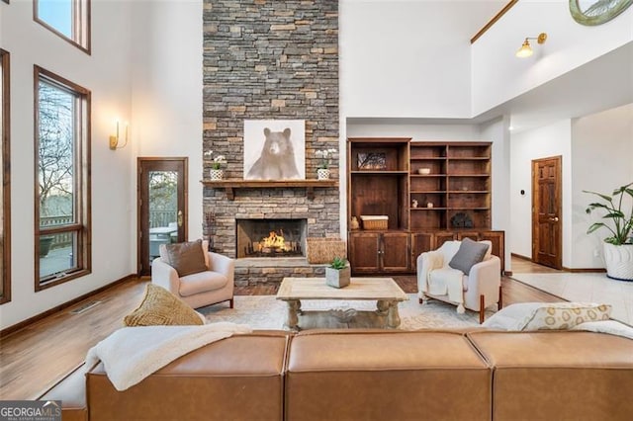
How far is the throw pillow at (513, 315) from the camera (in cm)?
170.7
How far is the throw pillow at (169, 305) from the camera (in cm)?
153.9
